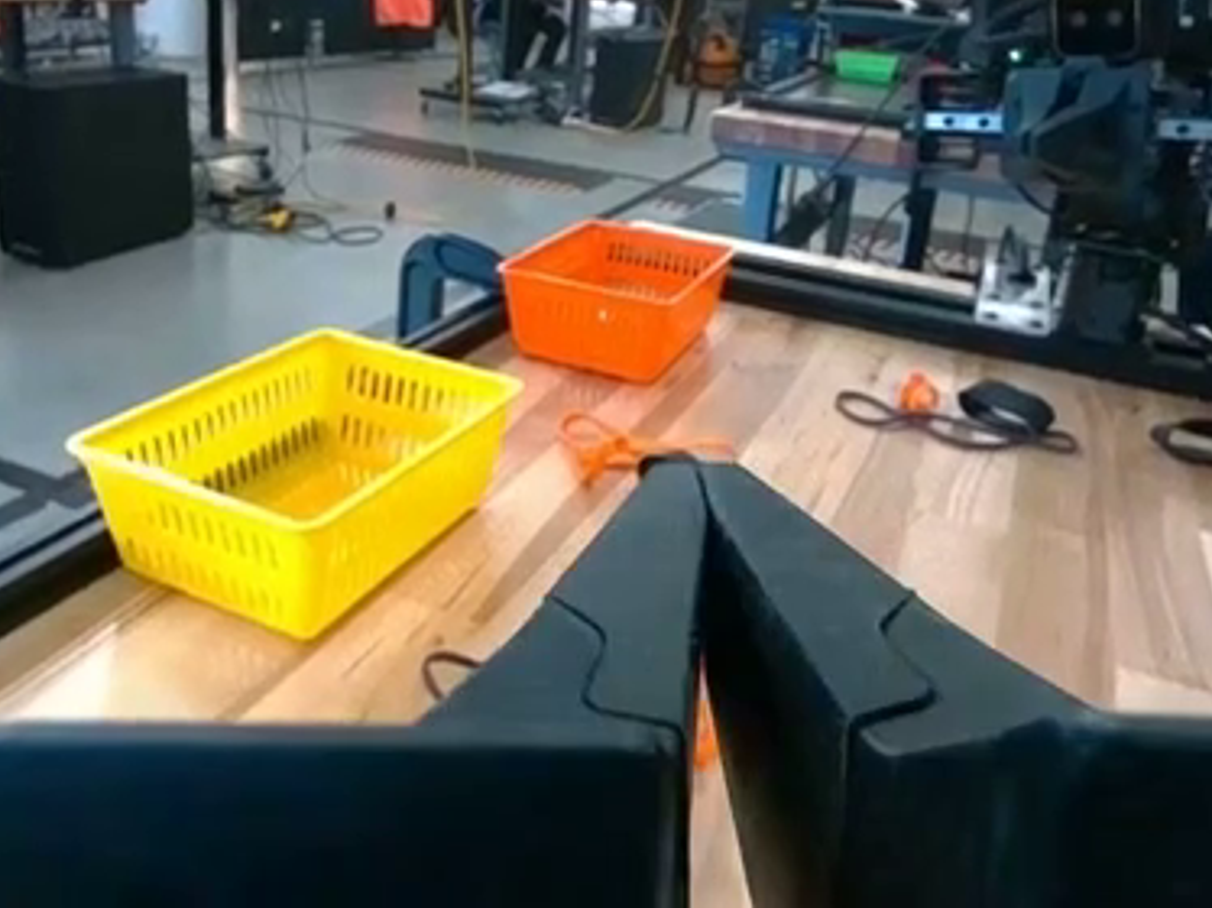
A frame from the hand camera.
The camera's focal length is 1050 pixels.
The physical width of the yellow basket at [283, 475] comes out to 16.5 cm.
